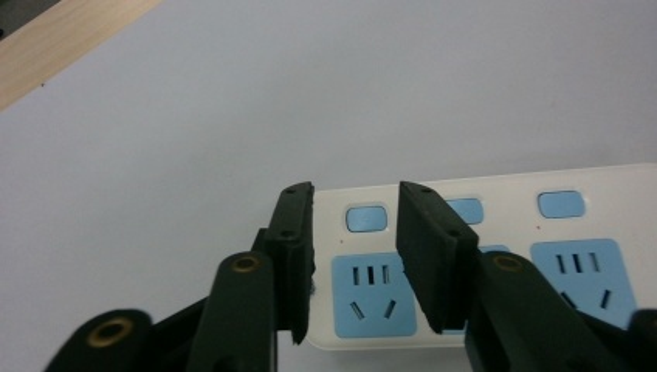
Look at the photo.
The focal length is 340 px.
**Question:** What distance separates the point at (598, 37) from the camera?
**Answer:** Around 20.1cm.

**Question:** Would you say the point at (580, 148) lies more than 9cm from where the camera is? (Y/N)
**Answer:** Y.

**Question:** Tell which is farther away: the point at (50, 137) or the point at (453, 326).
**Answer:** The point at (50, 137).

